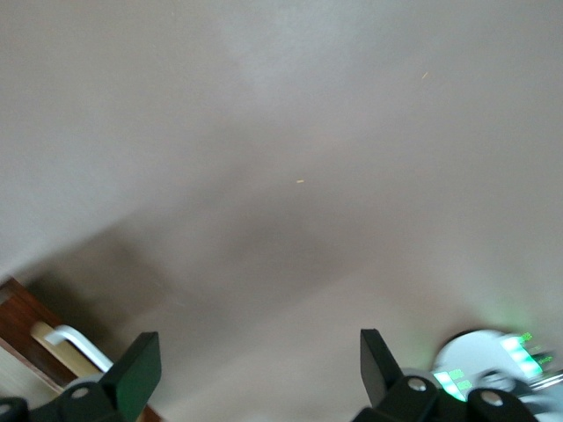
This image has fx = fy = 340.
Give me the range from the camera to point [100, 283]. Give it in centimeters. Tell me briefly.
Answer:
Estimated at 60.6 centimeters.
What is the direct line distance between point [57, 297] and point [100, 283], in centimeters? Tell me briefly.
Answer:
Approximately 8.7 centimeters.
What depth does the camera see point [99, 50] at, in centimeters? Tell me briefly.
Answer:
Its depth is about 47.4 centimeters.
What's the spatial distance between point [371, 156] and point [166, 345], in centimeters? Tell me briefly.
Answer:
About 52.3 centimeters, straight-line.
